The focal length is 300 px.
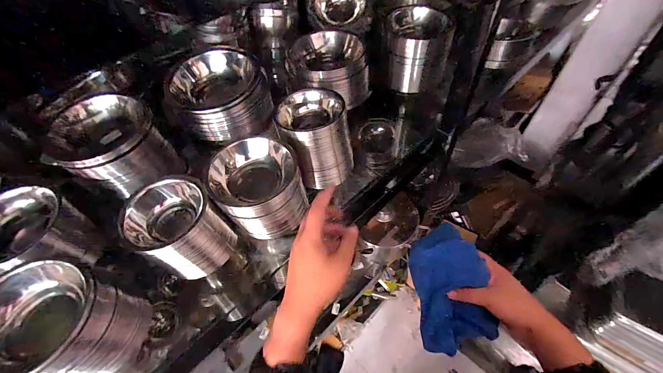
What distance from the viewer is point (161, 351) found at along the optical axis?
30.93 inches

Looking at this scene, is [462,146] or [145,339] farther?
[462,146]

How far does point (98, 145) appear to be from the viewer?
0.494 m

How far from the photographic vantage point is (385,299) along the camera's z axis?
1.356 m

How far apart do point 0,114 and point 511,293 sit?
0.925 meters

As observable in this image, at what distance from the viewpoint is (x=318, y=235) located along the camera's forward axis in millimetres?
357

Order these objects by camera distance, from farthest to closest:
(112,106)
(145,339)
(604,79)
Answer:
(604,79), (145,339), (112,106)

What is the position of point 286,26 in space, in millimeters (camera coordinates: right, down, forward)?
(-105, -379, 704)

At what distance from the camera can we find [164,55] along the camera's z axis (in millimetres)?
696

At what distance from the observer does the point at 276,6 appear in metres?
0.674

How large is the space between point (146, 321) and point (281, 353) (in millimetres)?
666

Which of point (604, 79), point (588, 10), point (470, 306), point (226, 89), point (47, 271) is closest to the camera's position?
point (47, 271)

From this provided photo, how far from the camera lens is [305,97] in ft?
1.655

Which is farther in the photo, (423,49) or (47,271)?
(423,49)

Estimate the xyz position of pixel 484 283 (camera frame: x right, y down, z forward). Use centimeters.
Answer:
(21.4, 13.5, 41.4)

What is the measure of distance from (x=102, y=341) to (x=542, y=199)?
1.318 metres

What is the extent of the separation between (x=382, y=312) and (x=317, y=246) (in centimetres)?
117.2

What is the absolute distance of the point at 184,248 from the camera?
409 mm

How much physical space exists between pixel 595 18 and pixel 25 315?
1.821 m

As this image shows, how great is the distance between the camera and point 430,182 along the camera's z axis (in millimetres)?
919

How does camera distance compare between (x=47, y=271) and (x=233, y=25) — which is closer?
(x=47, y=271)

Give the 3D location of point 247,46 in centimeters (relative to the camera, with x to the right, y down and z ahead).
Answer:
(-19.4, -32.2, 68.3)

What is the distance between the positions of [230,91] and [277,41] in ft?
0.699
